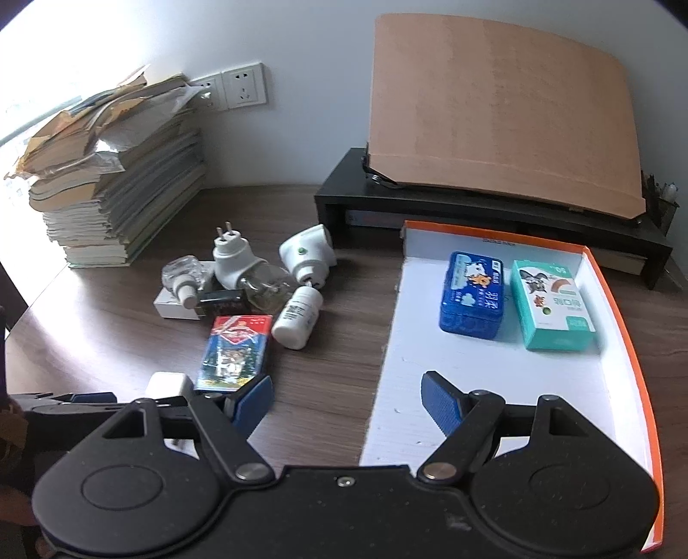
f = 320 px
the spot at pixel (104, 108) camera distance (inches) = 11.4
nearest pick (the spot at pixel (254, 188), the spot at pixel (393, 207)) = spot at pixel (393, 207)
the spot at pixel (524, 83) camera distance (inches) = 11.7
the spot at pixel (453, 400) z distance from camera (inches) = 3.8
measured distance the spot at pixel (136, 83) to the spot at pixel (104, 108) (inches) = 7.0
